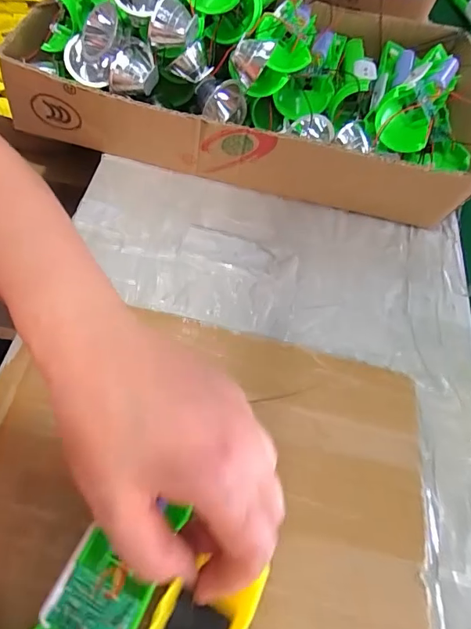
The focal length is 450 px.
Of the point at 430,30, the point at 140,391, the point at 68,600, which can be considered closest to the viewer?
the point at 140,391

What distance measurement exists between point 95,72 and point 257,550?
1.201ft

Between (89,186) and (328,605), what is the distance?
1.130ft

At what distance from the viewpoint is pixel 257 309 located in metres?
0.352

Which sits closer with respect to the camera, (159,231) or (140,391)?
(140,391)

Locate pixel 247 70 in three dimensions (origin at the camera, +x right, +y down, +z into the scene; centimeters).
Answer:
(0.9, -18.7, 32.5)

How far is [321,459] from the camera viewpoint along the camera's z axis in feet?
0.987

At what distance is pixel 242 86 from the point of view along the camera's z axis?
0.351 m

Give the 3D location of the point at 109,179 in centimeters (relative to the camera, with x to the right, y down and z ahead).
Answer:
(-11.6, -12.5, 38.7)

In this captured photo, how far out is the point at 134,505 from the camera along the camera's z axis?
19.2 cm

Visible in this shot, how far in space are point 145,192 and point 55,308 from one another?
20.5 cm

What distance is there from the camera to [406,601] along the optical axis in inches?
10.98

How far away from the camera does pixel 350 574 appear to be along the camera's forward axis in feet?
0.915

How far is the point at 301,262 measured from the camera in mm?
384

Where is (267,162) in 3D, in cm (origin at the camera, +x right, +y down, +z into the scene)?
(2.6, -12.9, 36.7)

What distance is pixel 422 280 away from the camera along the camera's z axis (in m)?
0.394

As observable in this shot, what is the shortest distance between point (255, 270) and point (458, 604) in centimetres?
23.9

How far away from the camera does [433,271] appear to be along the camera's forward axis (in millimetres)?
401

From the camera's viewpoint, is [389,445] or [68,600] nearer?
[68,600]

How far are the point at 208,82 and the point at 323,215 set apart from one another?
0.503 ft

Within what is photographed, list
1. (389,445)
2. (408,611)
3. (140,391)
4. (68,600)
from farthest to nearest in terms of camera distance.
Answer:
(389,445)
(408,611)
(68,600)
(140,391)

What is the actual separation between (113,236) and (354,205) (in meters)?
0.215

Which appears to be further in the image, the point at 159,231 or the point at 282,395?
the point at 159,231
